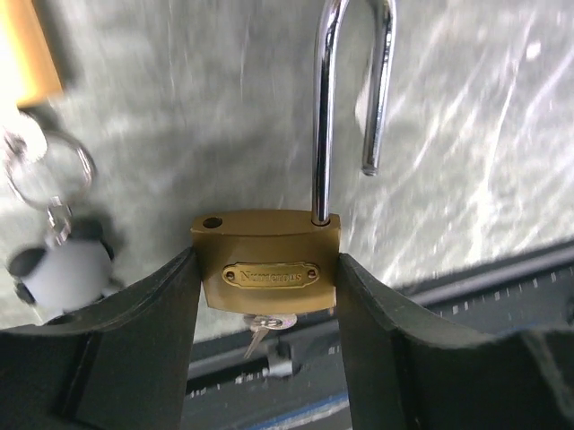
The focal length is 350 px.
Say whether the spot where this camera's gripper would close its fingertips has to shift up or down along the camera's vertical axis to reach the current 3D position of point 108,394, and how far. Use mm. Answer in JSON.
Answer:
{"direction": "down", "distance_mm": 17}

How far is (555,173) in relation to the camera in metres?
0.215

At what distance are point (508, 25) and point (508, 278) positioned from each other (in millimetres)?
197

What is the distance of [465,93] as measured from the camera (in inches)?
6.21

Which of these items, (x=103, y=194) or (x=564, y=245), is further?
(x=564, y=245)

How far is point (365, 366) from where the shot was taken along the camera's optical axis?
9.1 centimetres

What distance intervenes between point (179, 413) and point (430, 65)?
0.161 meters

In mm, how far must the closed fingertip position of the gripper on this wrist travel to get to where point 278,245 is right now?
21

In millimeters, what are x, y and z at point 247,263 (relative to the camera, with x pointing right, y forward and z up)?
(-15, 135, -18)

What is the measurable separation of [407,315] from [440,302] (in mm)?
198

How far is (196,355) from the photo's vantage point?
0.628 ft

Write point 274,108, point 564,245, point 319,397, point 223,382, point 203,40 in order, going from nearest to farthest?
point 203,40
point 274,108
point 223,382
point 319,397
point 564,245

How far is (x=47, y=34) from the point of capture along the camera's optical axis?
9.6 centimetres

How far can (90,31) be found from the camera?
0.324 feet

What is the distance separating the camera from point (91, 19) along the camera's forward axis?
0.319 feet

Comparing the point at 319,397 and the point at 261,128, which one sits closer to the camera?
the point at 261,128

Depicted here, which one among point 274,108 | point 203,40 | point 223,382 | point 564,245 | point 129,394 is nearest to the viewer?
point 129,394

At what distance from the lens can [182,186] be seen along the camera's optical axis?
5.26 inches

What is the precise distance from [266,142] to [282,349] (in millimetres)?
139

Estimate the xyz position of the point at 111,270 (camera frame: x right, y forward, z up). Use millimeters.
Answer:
(-65, 129, -20)

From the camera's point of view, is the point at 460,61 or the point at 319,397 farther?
the point at 319,397

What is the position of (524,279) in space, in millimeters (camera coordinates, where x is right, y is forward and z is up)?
(192, 280, -51)

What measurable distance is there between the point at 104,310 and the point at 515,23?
0.186 meters

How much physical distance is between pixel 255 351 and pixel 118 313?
14.4 centimetres

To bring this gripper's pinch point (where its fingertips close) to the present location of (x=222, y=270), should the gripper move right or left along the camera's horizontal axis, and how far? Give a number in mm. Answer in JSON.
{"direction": "left", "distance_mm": 19}

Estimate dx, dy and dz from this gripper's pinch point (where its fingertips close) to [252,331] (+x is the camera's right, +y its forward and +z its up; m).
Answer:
(-0.013, 0.047, -0.047)

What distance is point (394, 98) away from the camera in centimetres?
14.6
